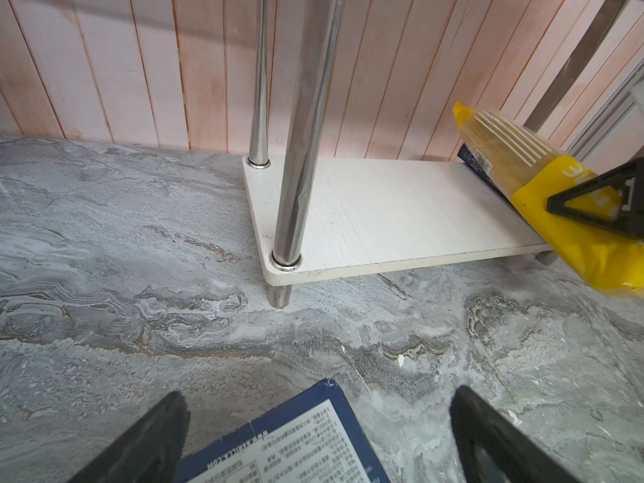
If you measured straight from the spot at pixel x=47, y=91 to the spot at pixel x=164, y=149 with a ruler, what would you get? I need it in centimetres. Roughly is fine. 16
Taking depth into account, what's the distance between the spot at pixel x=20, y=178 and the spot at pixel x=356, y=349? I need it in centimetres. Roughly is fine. 46
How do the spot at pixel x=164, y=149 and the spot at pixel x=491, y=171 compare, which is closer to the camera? spot at pixel x=491, y=171
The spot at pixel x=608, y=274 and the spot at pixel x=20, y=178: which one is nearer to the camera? spot at pixel x=608, y=274
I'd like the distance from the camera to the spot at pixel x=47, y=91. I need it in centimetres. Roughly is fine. 40
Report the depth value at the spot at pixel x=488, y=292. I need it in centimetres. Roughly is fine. 38
